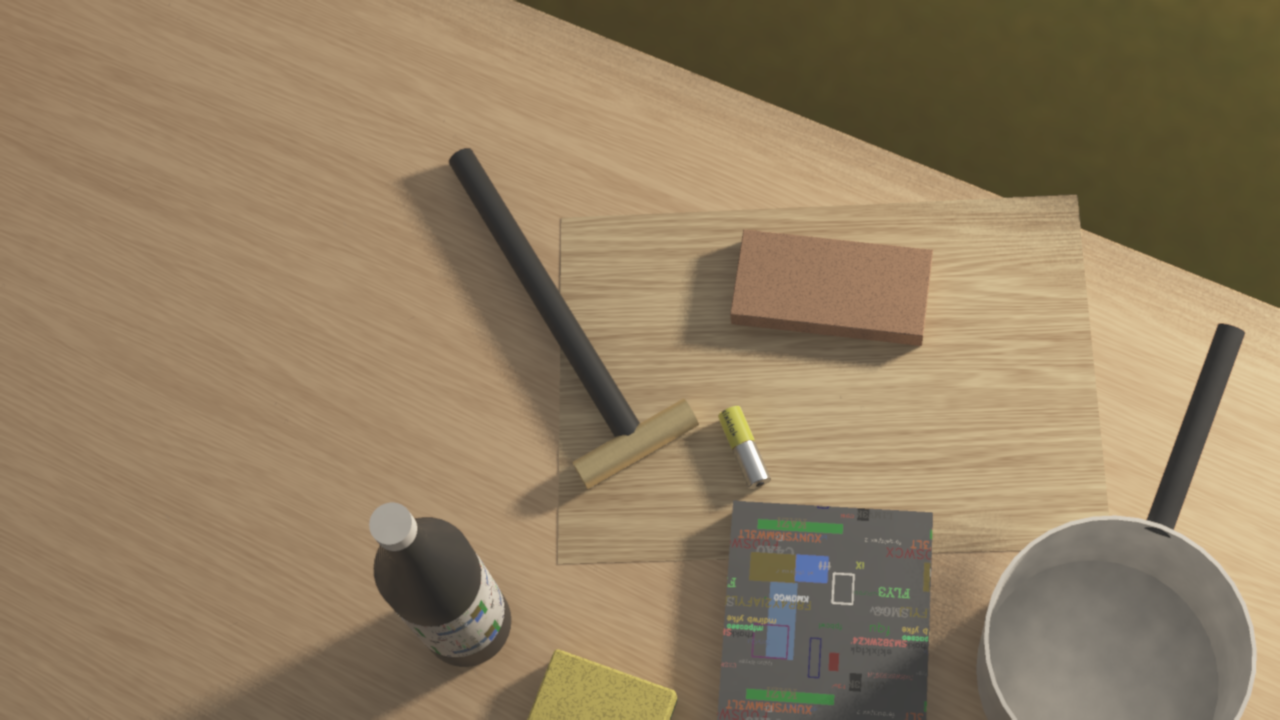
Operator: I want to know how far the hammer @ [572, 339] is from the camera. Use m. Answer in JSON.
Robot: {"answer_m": 1.63}
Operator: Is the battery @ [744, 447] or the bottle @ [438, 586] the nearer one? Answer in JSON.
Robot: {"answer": "bottle"}
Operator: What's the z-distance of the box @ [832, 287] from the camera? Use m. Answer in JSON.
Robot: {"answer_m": 1.62}
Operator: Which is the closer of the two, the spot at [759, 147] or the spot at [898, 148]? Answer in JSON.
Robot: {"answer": "spot at [759, 147]"}
